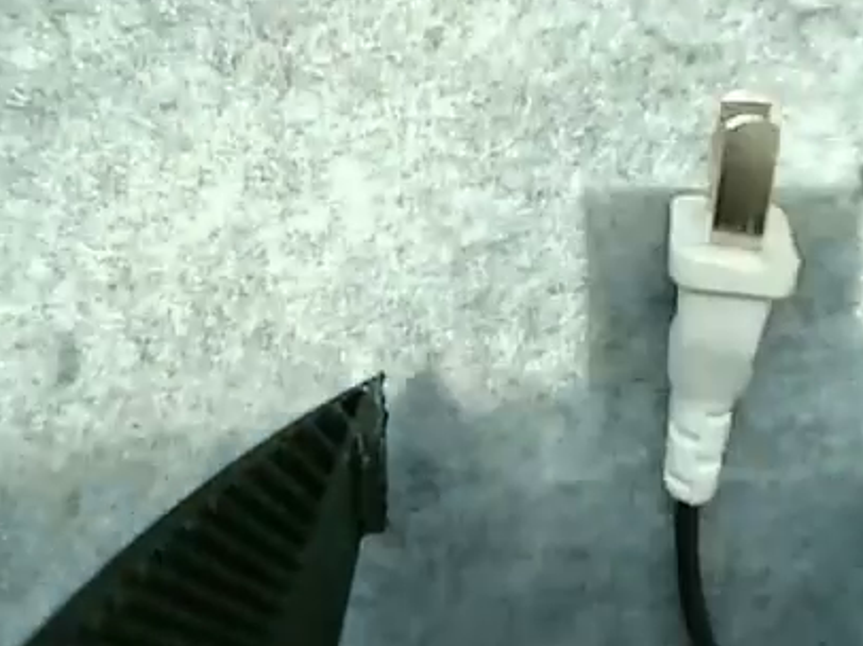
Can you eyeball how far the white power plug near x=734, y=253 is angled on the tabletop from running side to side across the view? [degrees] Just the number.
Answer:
87
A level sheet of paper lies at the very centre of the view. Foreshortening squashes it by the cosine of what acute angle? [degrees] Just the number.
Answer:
22
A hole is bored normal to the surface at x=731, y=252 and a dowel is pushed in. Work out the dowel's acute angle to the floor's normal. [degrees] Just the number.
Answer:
10
